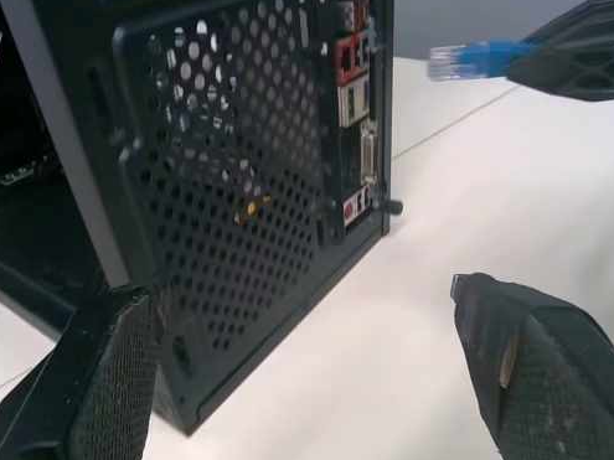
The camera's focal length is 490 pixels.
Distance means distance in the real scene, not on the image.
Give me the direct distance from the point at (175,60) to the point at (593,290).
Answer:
About 24.0 cm.
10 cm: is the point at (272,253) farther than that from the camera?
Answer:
Yep.
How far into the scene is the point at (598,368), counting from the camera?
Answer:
About 6.5 cm.
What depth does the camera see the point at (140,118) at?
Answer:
About 15.2 cm.
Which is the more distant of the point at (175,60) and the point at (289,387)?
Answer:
The point at (289,387).
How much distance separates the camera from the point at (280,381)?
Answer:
About 23.3 cm.
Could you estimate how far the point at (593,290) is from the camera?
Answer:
About 26.8 cm.
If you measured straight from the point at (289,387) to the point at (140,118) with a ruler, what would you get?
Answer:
About 14.2 cm.
